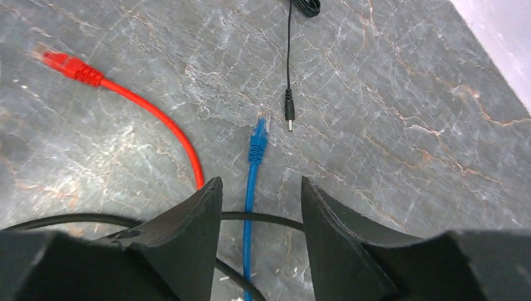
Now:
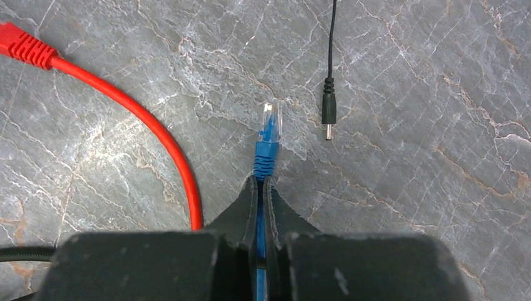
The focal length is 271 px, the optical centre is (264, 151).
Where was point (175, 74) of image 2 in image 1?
[183, 89]
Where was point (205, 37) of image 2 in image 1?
[203, 64]
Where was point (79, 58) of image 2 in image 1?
[117, 79]
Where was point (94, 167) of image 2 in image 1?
[127, 155]
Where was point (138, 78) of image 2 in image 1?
[158, 92]
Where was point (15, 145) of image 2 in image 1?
[70, 140]
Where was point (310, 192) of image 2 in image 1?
[280, 168]
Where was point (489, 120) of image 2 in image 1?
[399, 116]
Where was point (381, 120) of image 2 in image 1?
[326, 117]
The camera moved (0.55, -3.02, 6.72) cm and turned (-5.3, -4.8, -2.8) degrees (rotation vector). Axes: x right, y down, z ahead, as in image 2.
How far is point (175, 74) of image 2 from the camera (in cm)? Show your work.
Same point in image 1: (183, 89)
Lens distortion: small
Corrected for the turn = (183, 89) rotated by (5.3, 4.8, 2.8) degrees = (209, 60)
Shift in x = 209 - 175 = 34 px
Pixels from centre = 209 - 264 = -55 px
Depth = (focal length × move right - pixels from centre × move ahead) / shift = (271 × 0.55 - (-55) × 6.72) / 34 = (149.05 - (-369.6)) / 34 = 518.65 / 34 = 15.3 cm
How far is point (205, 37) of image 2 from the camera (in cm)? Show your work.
Same point in image 1: (203, 64)
Lens distortion: small
Corrected for the turn = (203, 64) rotated by (5.3, 4.8, 2.8) degrees = (230, 35)
Shift in x = 230 - 205 = 25 px
Pixels from centre = 230 - 264 = -34 px
Depth = (focal length × move right - pixels from centre × move ahead) / shift = (271 × 0.55 - (-34) × 6.72) / 25 = (149.05 - (-228.48)) / 25 = 377.53 / 25 = 15.1 cm
